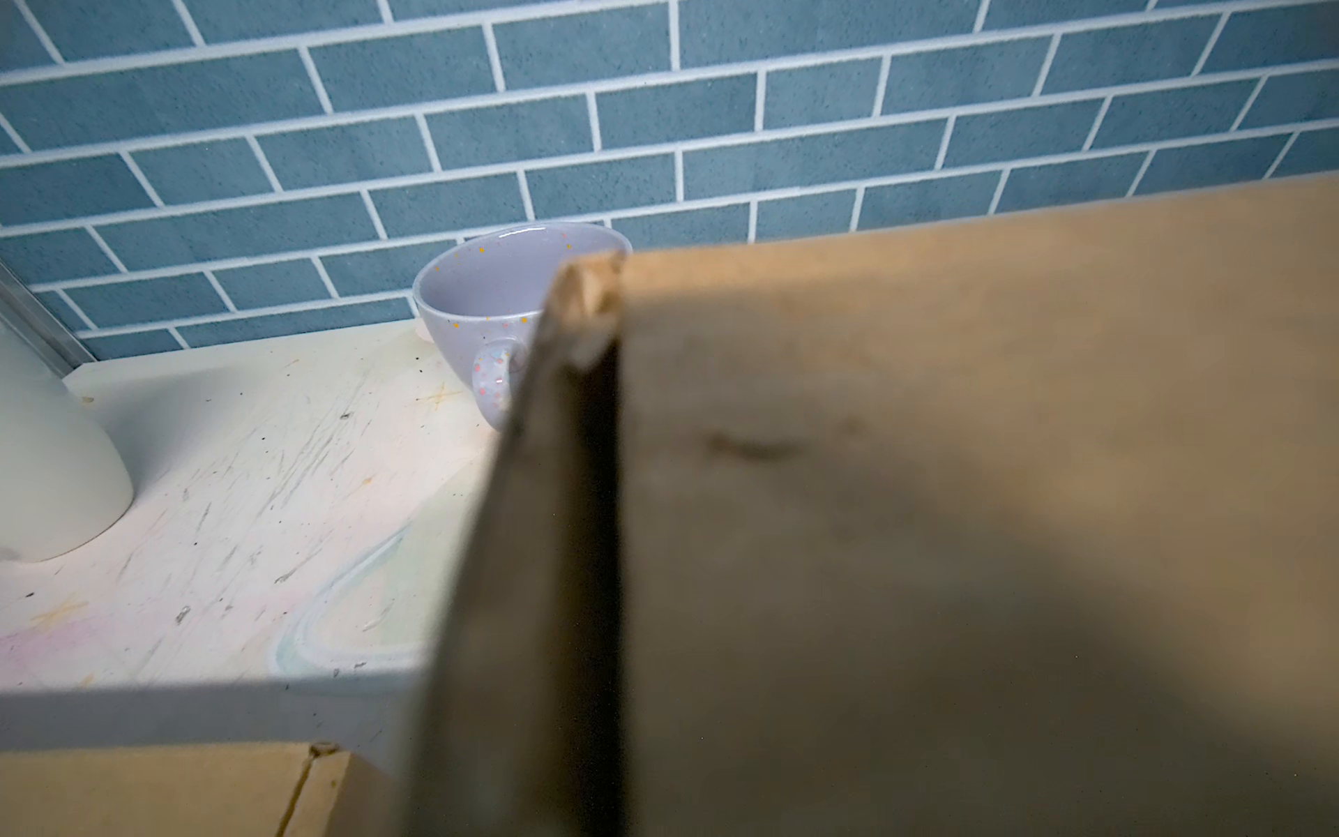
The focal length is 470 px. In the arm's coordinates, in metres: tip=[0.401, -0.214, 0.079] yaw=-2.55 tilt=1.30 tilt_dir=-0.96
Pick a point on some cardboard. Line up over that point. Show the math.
Cardboard: at (206, 789)
Going straight down, the gripper lands at: (661, 824)
Gap right in the picture ≈ -0.108 m
Gap up in the picture ≈ -0.001 m
Picture right, in the arm's axes = (cos(yaw), sin(yaw)) = (cos(-2.55), sin(-2.55)) = (-0.830, -0.558)
Picture up, in the arm's axes = (-sin(yaw), cos(yaw)) = (0.558, -0.830)
Move = gap right * picture right + gap up * picture up = -0.108 * (-0.830, -0.558) + (-0.001) * (0.558, -0.830) = (0.089, 0.061) m
Goal = tip + move = (0.401, -0.214) + (0.089, 0.061) = (0.490, -0.153) m
Distance to move = sqrt(0.089^2 + 0.061^2) = 0.108 m
Lined up before the move (within 0.02 m)? 0.108 >= 0.02, so no
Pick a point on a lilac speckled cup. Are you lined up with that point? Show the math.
Lilac speckled cup: at (481, 289)
Going straight down, the gripper lands at: (661, 824)
Gap right in the picture ≈ -0.104 m
Gap up in the picture ≈ 0.252 m
Picture right, in the arm's axes = (cos(yaw), sin(yaw)) = (cos(-2.55), sin(-2.55)) = (-0.830, -0.558)
Picture up, in the arm's axes = (-sin(yaw), cos(yaw)) = (0.558, -0.830)
Move = gap right * picture right + gap up * picture up = -0.104 * (-0.830, -0.558) + 0.252 * (0.558, -0.830) = (0.227, -0.151) m
Goal = tip + move = (0.401, -0.214) + (0.227, -0.151) = (0.628, -0.365) m
Distance to move = sqrt(0.227^2 + (-0.151)^2) = 0.273 m
Lined up (within 0.02 m)? 0.273 >= 0.02, so no
